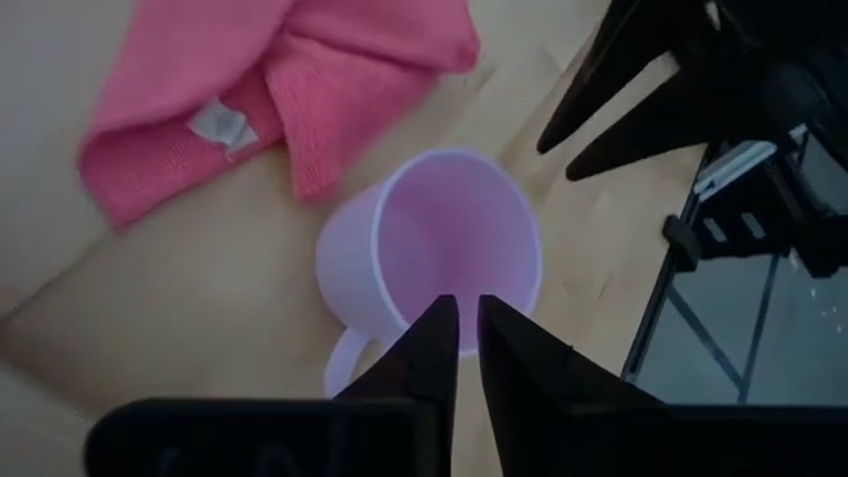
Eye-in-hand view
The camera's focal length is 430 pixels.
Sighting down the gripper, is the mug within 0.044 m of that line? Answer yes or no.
yes

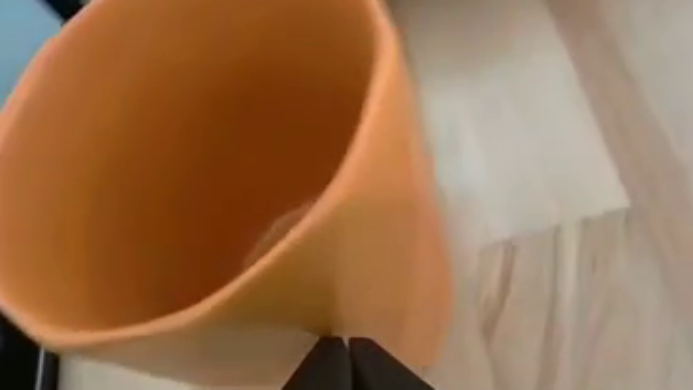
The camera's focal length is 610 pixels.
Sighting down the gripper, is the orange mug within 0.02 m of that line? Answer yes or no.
no

